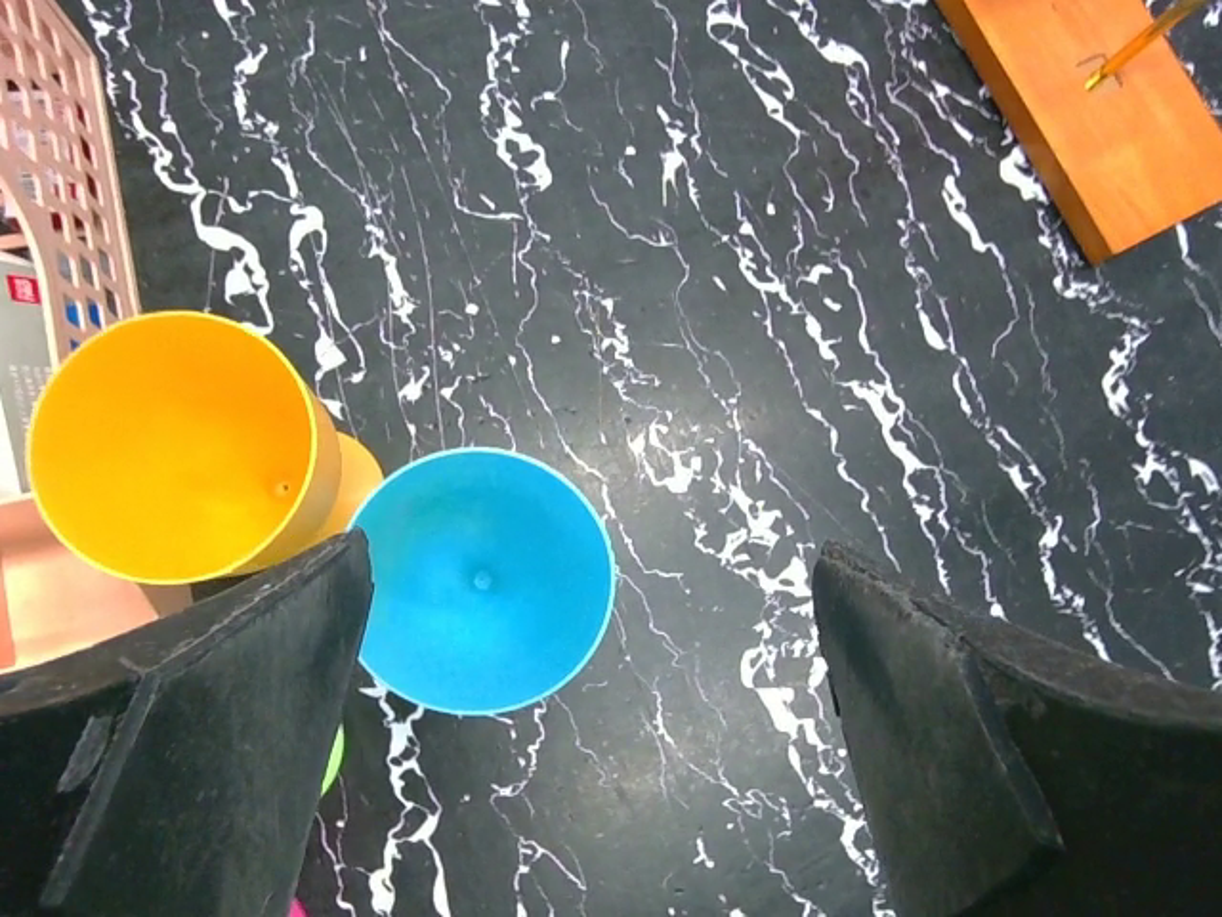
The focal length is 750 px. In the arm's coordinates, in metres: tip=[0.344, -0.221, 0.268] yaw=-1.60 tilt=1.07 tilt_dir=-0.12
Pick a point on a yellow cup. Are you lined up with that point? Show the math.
Yellow cup: at (188, 463)
Spot straight below the gripper: (526, 587)
Error right in the image: about -0.138 m
Error up in the image: about 0.047 m
Image right, in the arm's axes = (cos(yaw), sin(yaw)) = (cos(-1.60), sin(-1.60)) = (-0.029, -1.000)
Image up, in the arm's axes = (-sin(yaw), cos(yaw)) = (1.000, -0.029)
Move = error right * image right + error up * image up = -0.138 * (-0.029, -1.000) + 0.047 * (1.000, -0.029) = (0.051, 0.137) m
Target = tip + move = (0.344, -0.221) + (0.051, 0.137) = (0.395, -0.084) m
Distance to move = sqrt(0.051^2 + 0.137^2) = 0.146 m
Lined up (within 0.02 m)? 0.146 >= 0.02, so no
